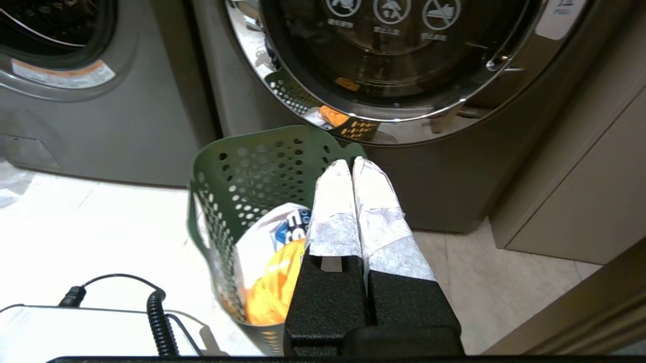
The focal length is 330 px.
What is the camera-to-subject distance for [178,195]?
0.937 m

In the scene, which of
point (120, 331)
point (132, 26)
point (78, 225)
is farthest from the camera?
point (78, 225)

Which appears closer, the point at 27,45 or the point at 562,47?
the point at 562,47

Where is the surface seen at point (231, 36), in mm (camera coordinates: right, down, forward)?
(-155, -252, 557)

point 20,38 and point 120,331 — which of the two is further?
point 20,38

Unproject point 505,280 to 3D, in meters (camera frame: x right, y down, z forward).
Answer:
(0.453, 0.240, 0.794)

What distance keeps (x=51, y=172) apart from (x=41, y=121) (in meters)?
0.241

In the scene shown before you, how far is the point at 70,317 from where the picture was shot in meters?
0.442

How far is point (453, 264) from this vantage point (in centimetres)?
81.7

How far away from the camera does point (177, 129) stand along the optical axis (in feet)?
2.565

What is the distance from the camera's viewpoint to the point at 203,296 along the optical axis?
74.0cm

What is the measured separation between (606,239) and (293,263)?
28.77 inches

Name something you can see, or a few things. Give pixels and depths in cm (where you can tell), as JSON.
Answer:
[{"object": "beige cabinet wall", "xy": [580, 192], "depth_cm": 65.5}, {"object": "green perforated laundry basket", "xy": [253, 172], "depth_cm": 70.9}, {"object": "black cable", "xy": [157, 313]}, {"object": "orange garment", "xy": [273, 288], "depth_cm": 62.2}]

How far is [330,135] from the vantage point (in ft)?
2.144

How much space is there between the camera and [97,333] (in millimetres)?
437

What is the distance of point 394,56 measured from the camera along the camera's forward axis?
543 mm

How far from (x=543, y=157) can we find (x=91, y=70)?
3.276 feet

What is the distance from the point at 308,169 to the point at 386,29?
13.44 inches
